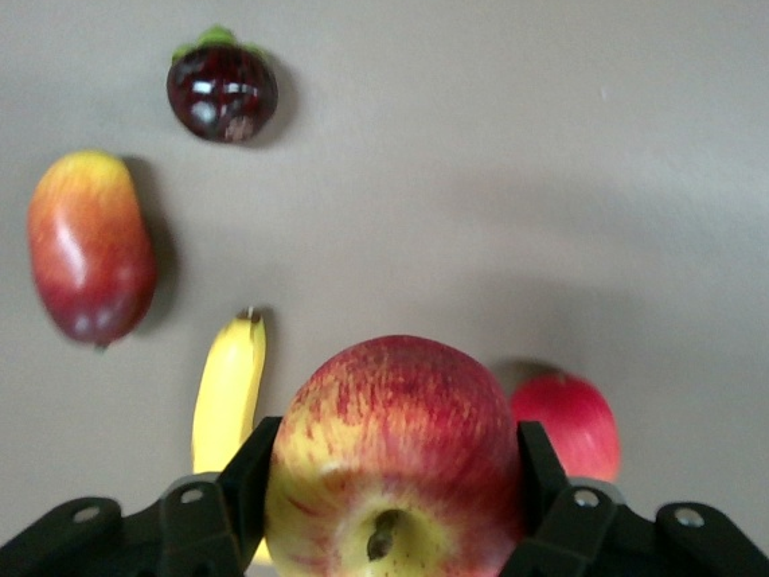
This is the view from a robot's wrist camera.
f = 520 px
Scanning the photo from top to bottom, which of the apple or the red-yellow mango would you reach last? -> the apple
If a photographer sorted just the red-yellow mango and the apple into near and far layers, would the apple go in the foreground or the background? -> the foreground
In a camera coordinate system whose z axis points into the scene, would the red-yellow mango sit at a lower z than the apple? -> no
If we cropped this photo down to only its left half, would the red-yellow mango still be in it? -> yes
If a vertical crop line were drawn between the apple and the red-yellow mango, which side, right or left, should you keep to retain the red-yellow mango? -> left
